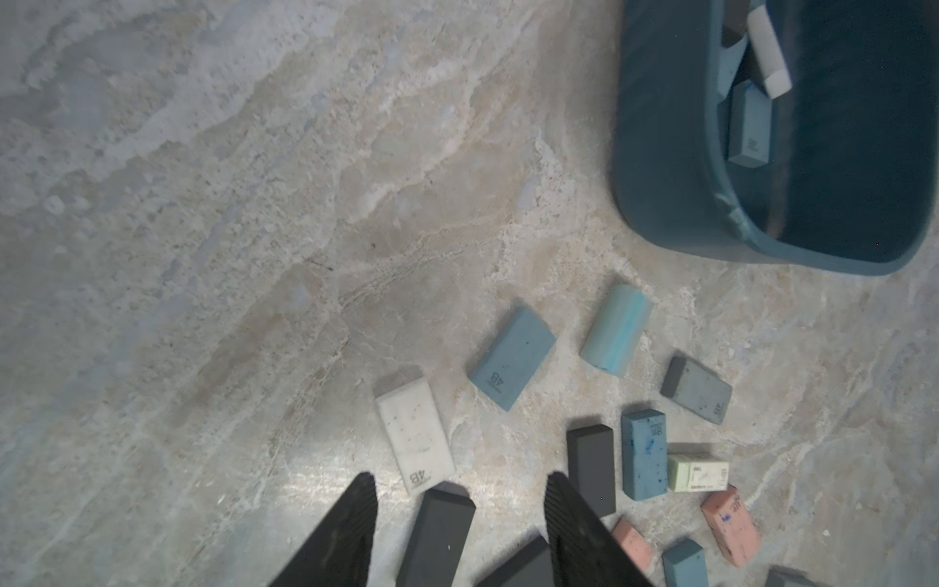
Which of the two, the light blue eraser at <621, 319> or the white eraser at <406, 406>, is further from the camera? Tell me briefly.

That's the light blue eraser.

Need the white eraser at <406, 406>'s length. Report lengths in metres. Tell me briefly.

It comes to about 0.046 m.

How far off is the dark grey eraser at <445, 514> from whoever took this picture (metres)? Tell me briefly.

Roughly 0.154 m.

